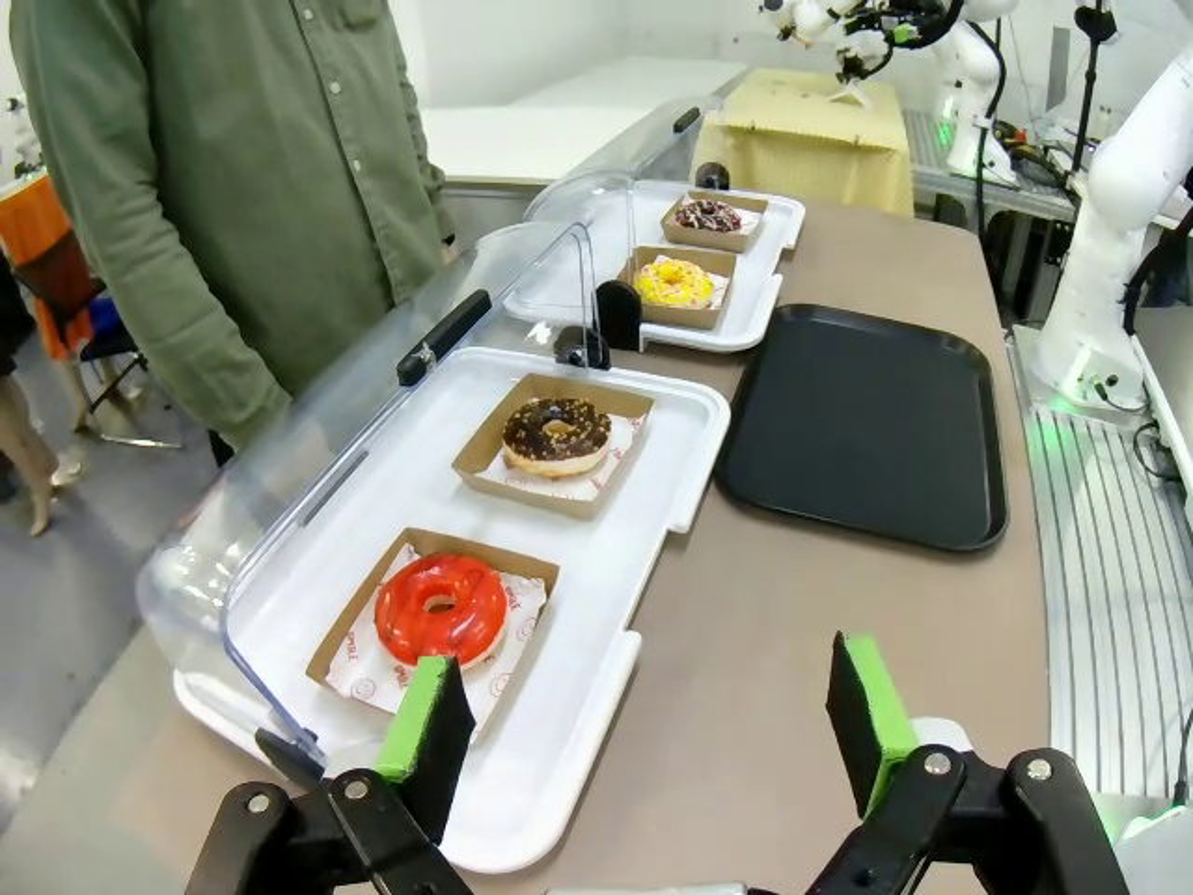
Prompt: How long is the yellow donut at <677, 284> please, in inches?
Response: Roughly 3.8 inches.

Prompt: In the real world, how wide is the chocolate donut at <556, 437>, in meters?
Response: Roughly 0.092 meters.

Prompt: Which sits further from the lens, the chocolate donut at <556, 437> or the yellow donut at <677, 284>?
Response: The yellow donut.

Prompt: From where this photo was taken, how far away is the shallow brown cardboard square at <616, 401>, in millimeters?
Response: Roughly 622 millimeters.

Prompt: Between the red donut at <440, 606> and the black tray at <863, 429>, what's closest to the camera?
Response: The red donut.

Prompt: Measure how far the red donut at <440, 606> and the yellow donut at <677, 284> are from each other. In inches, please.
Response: Roughly 19.5 inches.

